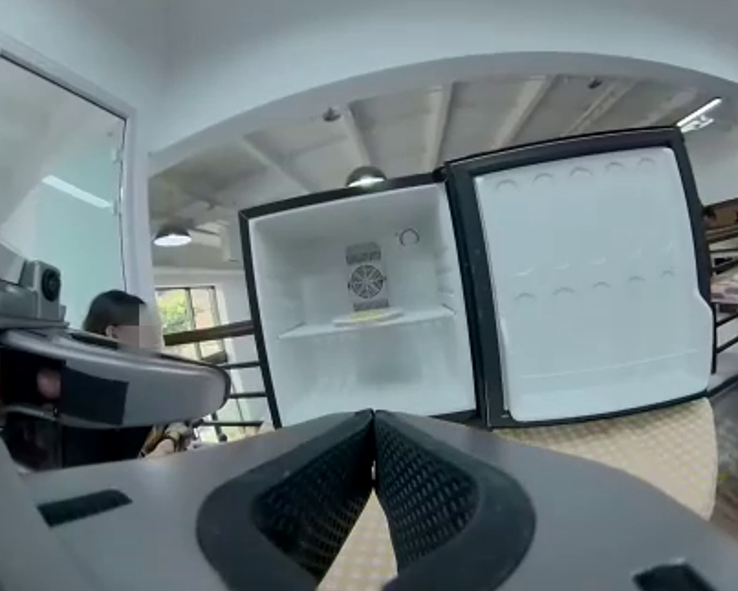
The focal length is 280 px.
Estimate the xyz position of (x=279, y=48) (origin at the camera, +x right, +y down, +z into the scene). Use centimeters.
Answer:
(-54.2, -144.6, 123.4)

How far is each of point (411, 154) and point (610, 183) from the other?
160.77 inches

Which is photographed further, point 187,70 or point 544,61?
point 187,70

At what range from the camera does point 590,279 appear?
34.7 cm

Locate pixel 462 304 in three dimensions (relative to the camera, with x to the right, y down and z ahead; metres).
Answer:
(0.165, 0.017, 0.472)

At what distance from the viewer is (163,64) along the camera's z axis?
1.34 metres

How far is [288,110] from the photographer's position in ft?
4.43

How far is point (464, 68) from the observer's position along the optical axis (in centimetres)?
121.0

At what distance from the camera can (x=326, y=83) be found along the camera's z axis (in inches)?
48.08

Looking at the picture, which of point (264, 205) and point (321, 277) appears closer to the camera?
point (264, 205)

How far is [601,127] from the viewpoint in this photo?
3.20 meters

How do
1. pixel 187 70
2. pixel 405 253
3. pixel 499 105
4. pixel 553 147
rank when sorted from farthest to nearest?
pixel 499 105, pixel 187 70, pixel 405 253, pixel 553 147

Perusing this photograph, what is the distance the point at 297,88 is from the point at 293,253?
1166 mm

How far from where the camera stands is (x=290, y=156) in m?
3.46

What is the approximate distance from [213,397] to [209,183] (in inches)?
175.62

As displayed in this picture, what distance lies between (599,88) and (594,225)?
14.624ft

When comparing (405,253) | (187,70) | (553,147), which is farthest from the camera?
(187,70)

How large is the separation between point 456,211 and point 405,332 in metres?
0.36

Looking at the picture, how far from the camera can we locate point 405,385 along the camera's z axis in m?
0.63

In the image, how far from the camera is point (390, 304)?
2.257ft

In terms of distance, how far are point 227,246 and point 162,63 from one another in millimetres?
3060

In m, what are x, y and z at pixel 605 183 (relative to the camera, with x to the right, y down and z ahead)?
(0.360, -0.166, 0.321)

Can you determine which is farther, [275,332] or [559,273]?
[275,332]
